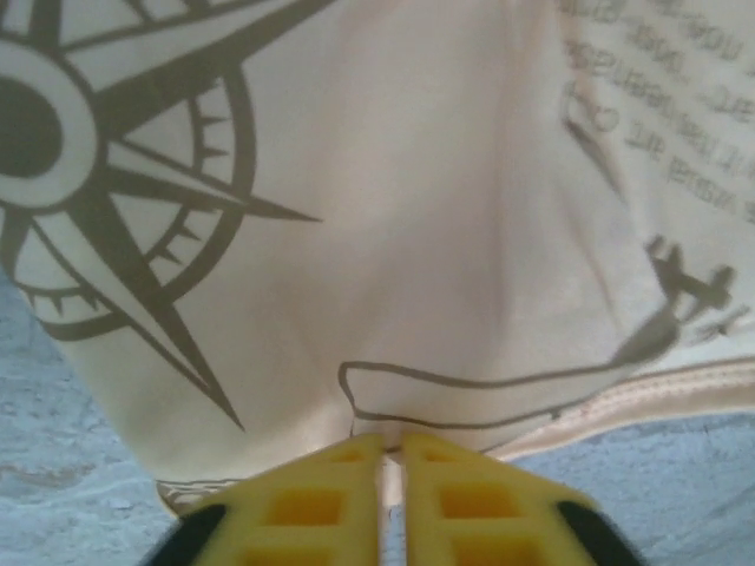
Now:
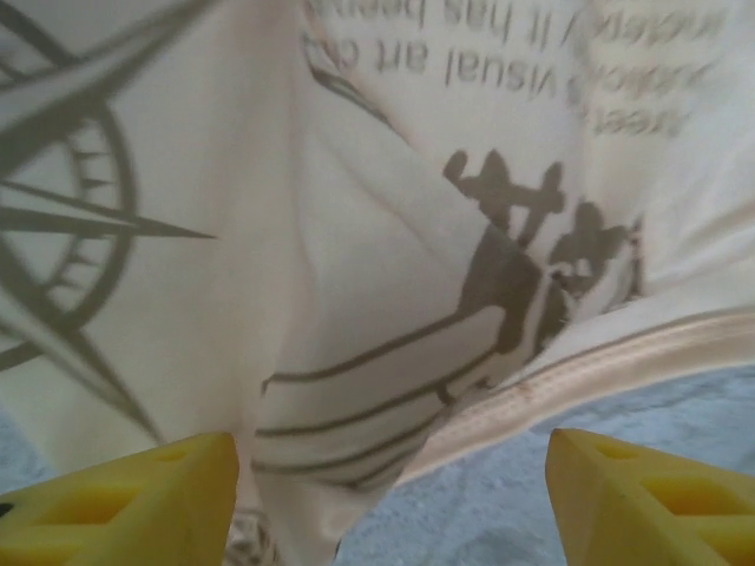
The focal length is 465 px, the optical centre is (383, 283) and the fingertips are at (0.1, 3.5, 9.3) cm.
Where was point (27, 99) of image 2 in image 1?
[156, 47]
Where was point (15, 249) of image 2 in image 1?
[123, 214]
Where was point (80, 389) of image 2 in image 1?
[164, 364]
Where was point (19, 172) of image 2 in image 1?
[138, 131]
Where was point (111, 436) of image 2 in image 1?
[189, 415]
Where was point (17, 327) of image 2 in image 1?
[106, 296]
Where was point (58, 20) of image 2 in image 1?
out of view
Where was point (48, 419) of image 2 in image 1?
[125, 390]
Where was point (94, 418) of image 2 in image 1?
[172, 394]
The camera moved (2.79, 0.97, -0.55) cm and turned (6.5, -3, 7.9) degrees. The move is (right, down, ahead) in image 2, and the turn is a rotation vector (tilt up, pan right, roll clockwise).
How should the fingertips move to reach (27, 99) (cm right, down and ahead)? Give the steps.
Match in image 1: (156, 47)
Lens distortion: small
With the camera's turn undone = (156, 47) rotated by (-6.5, 3, -7.9) degrees = (170, 143)
Shift in x = 170 - 27 = 143 px
Pixels from centre = 170 - 383 = -213 px
Depth = (focal length * move right - pixels from centre * move ahead) / shift = (465 * 2.79 - (-213) * (-0.55)) / 143 = (1297.35 - 117.15) / 143 = 1180.2 / 143 = 8.3 cm
Right of the camera = (x - centre x) * depth / focal length = (27 - 383) * 8.3 / 465 = -6.4 cm
Down from the camera = (y - centre y) * depth / focal length = (99 - 283) * 8.3 / 465 = -3.3 cm
Offset = (right, down, depth) - fingertips = (-6.4, -3.3, 8.3) - (0.1, 3.5, 9.3) = (-6.5, -6.8, -1.0) cm
Between the fingers? no
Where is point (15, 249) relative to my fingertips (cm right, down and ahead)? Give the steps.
Match in image 1: (123, 214)
Lens distortion: small
With the camera's turn undone = (123, 214) rotated by (-6.5, 3, -7.9) degrees = (152, 302)
Shift in x = 152 - 15 = 137 px
Pixels from centre = 152 - 383 = -231 px
Depth = (focal length * move right - pixels from centre * move ahead) / shift = (465 * 2.79 - (-231) * (-0.55)) / 137 = (1297.35 - 127.05) / 137 = 1170.3 / 137 = 8.5 cm
Right of the camera = (x - centre x) * depth / focal length = (15 - 383) * 8.5 / 465 = -6.7 cm
Down from the camera = (y - centre y) * depth / focal length = (249 - 283) * 8.5 / 465 = -0.6 cm
Offset = (right, down, depth) - fingertips = (-6.7, -0.6, 8.5) - (0.1, 3.5, 9.3) = (-6.8, -4.1, -0.8) cm
Between the fingers? no
